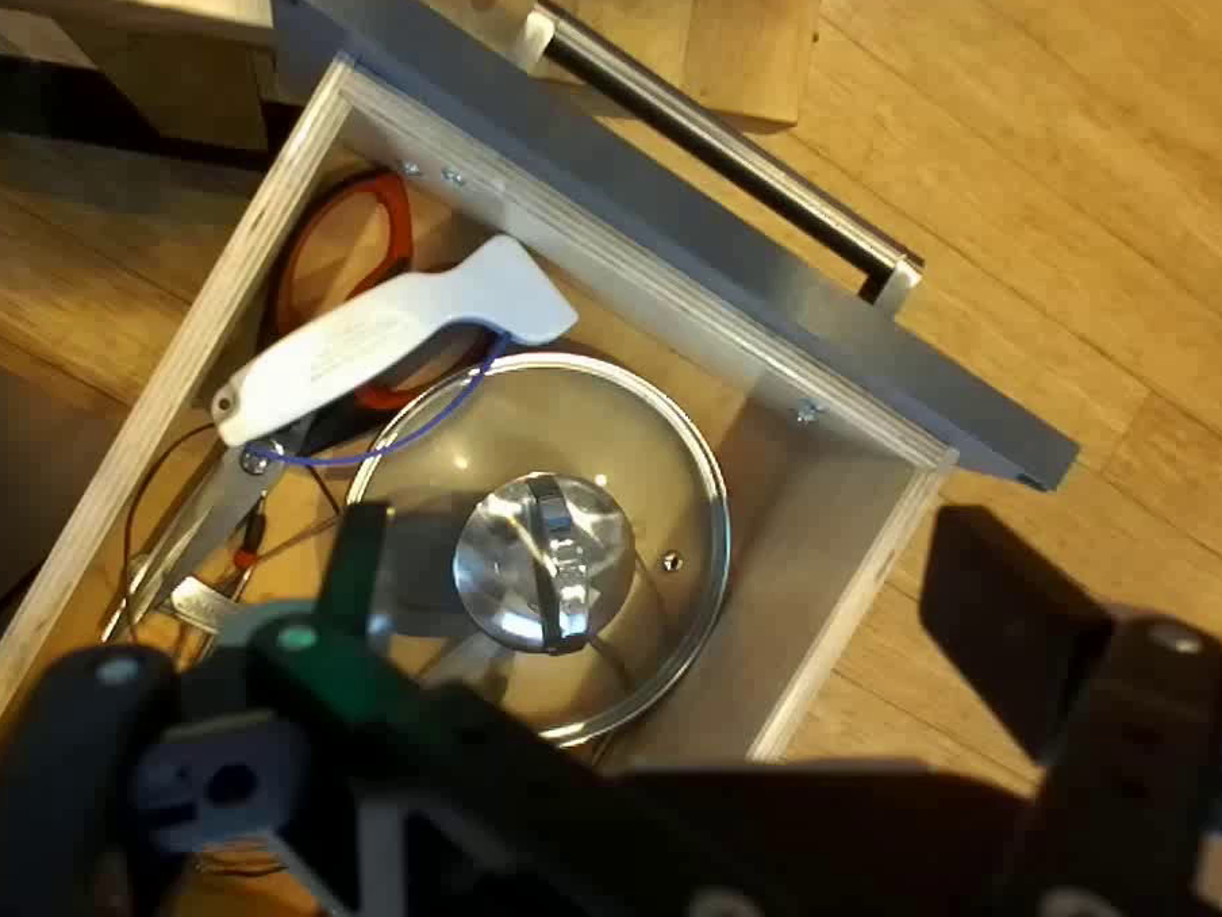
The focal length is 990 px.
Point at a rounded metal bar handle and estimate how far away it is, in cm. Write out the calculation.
Pixel: (726, 145)
Opposite edges: (523, 22), (910, 292)
Span in pixels = sqrt((910 - 523)^2 + (292 - 22)^2) = 472 px
Actual span: about 16.9 cm
Distance from the camera = focal length * actual span / span in pixels = 990 * 16.9 / 472 = 35.4 cm
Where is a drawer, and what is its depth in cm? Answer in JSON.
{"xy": [814, 553], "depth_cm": 40.7}
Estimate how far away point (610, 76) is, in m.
0.340
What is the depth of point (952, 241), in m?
1.210
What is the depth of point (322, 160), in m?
0.339
